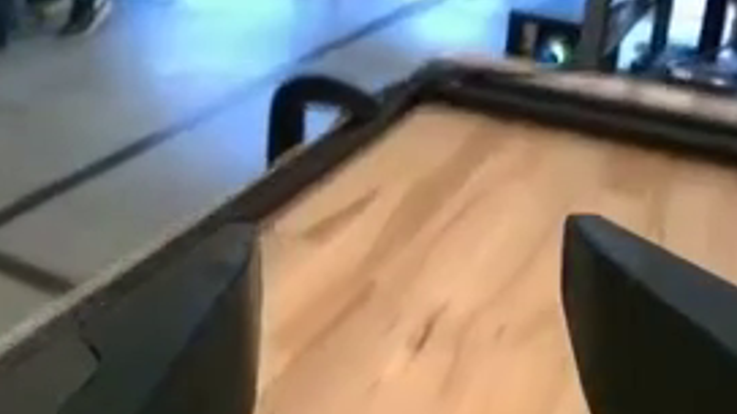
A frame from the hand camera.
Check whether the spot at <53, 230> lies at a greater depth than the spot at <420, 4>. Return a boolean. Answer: false
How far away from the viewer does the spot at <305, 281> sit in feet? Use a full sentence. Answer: Along the camera's viewing axis, the spot at <305, 281> is 1.8 ft out.
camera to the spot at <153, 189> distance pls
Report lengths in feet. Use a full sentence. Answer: The distance from the camera to the spot at <153, 189> is 8.5 ft.
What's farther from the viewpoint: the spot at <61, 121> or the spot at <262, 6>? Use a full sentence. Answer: Checking the spot at <61, 121> against the spot at <262, 6>, the farther from the camera turns out to be the spot at <262, 6>.
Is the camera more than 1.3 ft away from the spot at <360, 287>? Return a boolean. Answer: true
